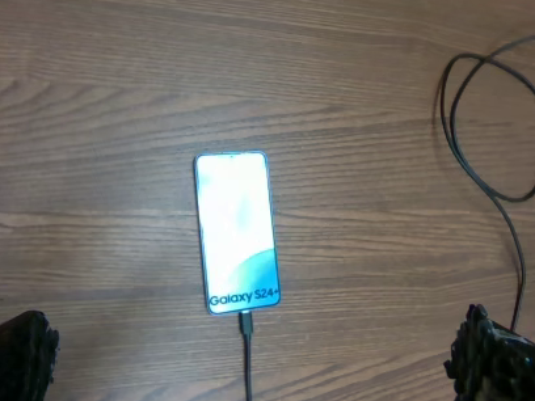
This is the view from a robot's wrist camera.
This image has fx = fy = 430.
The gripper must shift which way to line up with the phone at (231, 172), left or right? left
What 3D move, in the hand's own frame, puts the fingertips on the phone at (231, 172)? 1.2 inches left, 4.2 inches down and 12.8 inches forward
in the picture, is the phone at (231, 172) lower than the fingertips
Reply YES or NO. NO
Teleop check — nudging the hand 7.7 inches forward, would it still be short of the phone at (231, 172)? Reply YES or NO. YES
